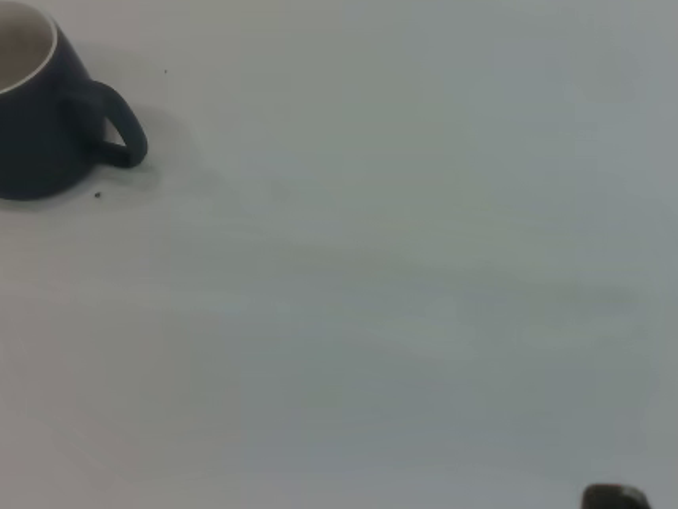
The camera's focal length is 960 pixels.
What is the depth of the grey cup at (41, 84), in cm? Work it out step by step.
Physical size ≈ 10.2 cm
Opposite edges: (41, 13), (41, 197)
Size in the image = 197 - 13 = 184 px
Distance from the camera = focal length * physical size / size in the image = 960 * 10.2 / 184 = 53.2 cm
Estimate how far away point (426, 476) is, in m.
0.474
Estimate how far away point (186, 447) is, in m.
0.481
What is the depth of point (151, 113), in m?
0.591
